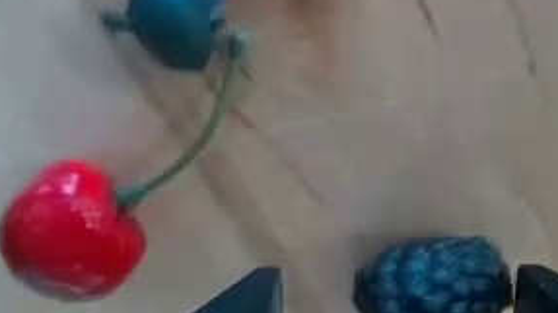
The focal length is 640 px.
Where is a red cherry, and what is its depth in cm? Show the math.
Position in the image: (72, 243)
Endpoints: (23, 189), (122, 280)
Apparent size = sqrt((122 - 23)**2 + (280 - 189)**2) = 134 px
Actual size ~ 2.1 cm
Depth = focal length * actual size / apparent size = 640 * 2.1 / 134 = 10.0 cm
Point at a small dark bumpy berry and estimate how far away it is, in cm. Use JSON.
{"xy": [432, 298], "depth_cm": 10.4}
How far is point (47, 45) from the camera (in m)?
0.106
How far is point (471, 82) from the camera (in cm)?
10.5
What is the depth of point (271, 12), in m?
0.103
